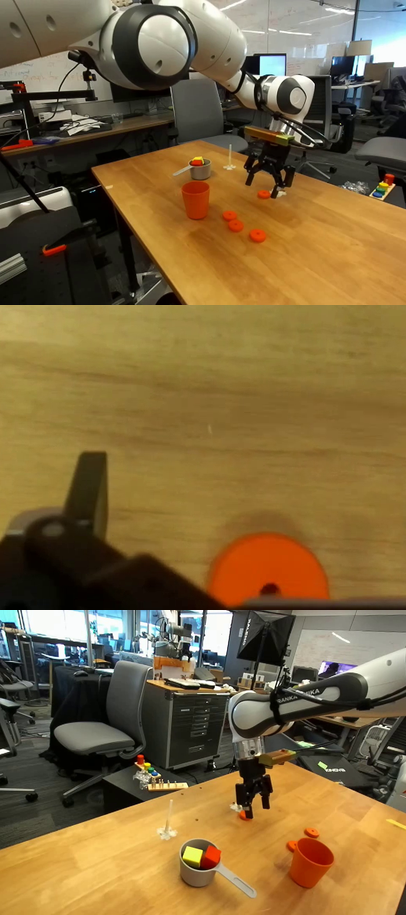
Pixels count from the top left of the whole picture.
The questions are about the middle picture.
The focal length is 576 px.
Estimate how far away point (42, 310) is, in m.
0.19
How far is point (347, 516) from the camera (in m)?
0.19
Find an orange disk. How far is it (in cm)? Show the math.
Position in the image: (268, 568)
Edges: (209, 571), (320, 564)
Size in pixels = √((320 − 209)² + (571 − 564)²) = 111 px
True size ≈ 3.4 cm
Depth = focal length × true size / size in pixels = 576 × 3.4 / 111 = 17.6 cm
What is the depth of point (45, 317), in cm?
19.1
